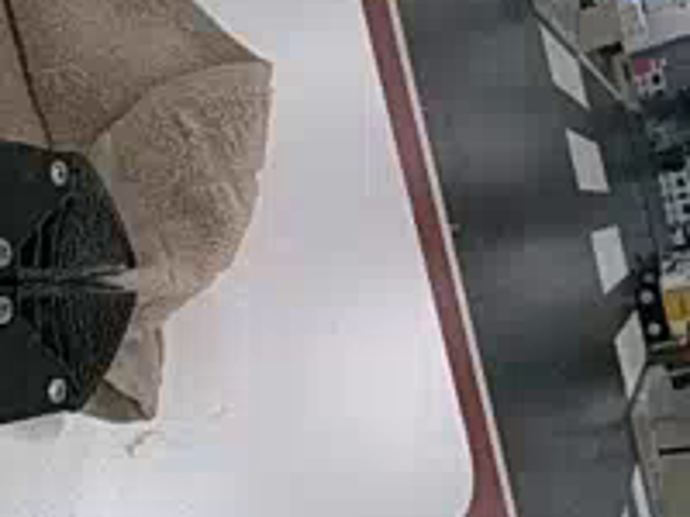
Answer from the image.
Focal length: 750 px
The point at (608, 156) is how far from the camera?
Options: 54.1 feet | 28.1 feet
28.1 feet
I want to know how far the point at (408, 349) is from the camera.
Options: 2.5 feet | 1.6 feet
1.6 feet
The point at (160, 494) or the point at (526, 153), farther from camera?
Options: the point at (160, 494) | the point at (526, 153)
the point at (526, 153)
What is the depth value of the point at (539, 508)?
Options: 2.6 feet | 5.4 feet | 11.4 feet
11.4 feet
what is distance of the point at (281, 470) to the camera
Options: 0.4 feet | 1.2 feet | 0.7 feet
1.2 feet
